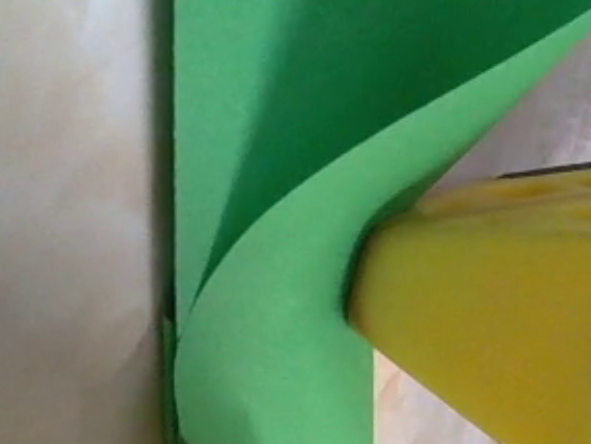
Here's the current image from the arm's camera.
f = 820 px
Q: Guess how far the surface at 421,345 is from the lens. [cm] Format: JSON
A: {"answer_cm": 10.1}
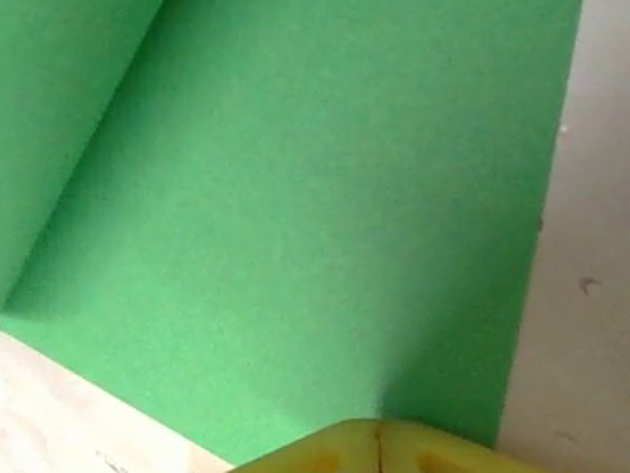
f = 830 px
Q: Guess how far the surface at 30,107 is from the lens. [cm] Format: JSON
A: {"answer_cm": 8.4}
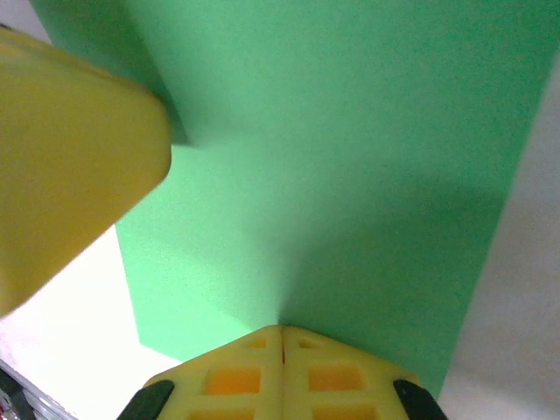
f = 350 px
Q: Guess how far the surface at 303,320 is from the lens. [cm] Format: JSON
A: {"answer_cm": 8.6}
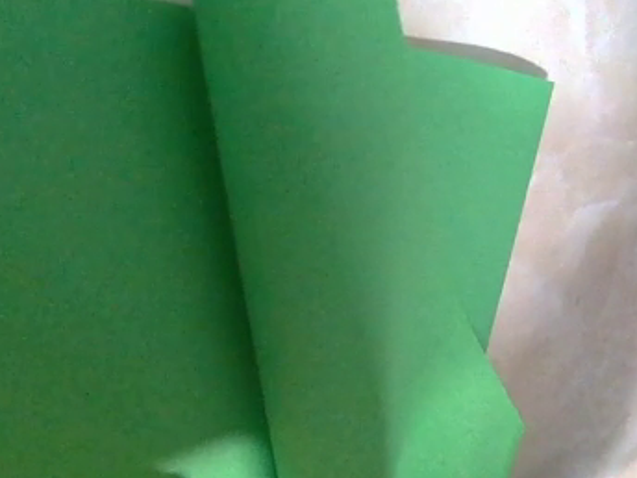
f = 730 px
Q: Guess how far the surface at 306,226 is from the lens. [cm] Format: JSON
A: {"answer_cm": 7.8}
